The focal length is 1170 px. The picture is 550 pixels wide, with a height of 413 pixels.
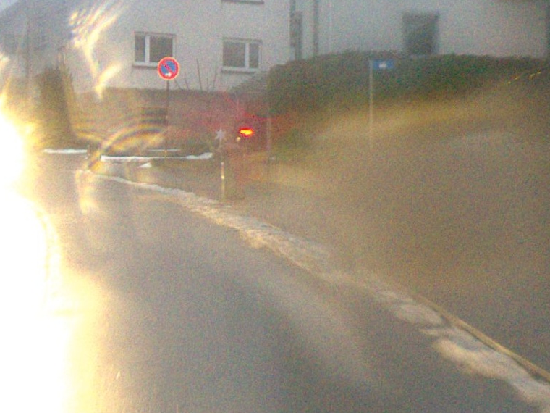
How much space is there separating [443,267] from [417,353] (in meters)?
3.44

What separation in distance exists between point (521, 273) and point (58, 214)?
367 inches

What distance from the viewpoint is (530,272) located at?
10.9 metres

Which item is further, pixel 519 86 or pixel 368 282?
pixel 519 86

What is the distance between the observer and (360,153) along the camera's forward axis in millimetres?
21211

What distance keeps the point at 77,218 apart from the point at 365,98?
19.7 feet

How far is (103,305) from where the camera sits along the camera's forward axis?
32.0 ft

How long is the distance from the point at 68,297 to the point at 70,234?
5.49m

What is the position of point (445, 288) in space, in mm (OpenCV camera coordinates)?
(1504, 690, 10473)

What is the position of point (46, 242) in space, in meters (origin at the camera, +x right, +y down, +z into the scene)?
(-2.84, 0.42, 14.53)

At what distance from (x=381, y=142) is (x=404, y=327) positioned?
40.5ft

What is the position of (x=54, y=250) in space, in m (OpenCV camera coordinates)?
(-2.62, 0.49, 13.87)

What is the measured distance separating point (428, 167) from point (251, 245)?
781 cm

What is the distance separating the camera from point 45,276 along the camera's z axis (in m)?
11.3

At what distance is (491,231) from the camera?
1396 cm

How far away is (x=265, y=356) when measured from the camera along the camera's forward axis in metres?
7.93

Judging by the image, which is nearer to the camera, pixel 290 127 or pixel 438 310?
pixel 438 310

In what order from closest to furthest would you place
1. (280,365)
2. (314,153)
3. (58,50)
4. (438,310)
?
(280,365) → (438,310) → (314,153) → (58,50)

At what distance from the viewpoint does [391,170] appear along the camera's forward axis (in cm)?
2123

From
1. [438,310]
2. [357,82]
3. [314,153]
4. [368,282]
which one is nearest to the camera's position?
[438,310]

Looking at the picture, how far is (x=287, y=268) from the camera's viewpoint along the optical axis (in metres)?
12.3

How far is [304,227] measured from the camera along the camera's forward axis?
15.8 meters

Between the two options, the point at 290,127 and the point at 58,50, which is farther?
the point at 58,50
